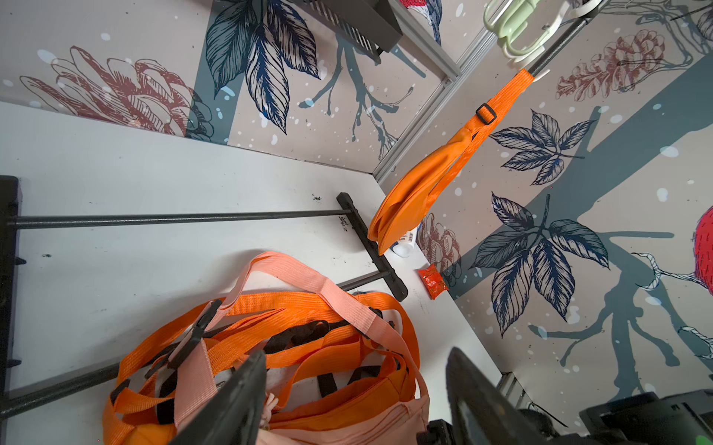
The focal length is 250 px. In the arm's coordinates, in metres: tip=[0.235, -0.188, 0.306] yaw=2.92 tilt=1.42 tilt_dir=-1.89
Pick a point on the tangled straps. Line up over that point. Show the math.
Tangled straps: pixel (308, 277)
Where the gripper would land: below the image
Offset right in the image ≈ 0.075 m
Offset up in the image ≈ 0.252 m
Image right, in the arm's axes = (cos(yaw), sin(yaw)) = (cos(2.92), sin(2.92)) = (-0.976, 0.220)
Image up, in the arm's axes = (-sin(yaw), cos(yaw)) = (-0.220, -0.976)
Move = offset right · image right + offset up · image up = 0.075 · (-0.976, 0.220) + 0.252 · (-0.220, -0.976) = (-0.129, -0.229) m
Goal = tip + move = (0.235, -0.188) + (-0.129, -0.229) = (0.106, -0.417) m
Length of the move = √((-0.129)² + (-0.229)²) = 0.263 m
Lined up already (within 0.02 m)? 0.263 ≥ 0.02, so no
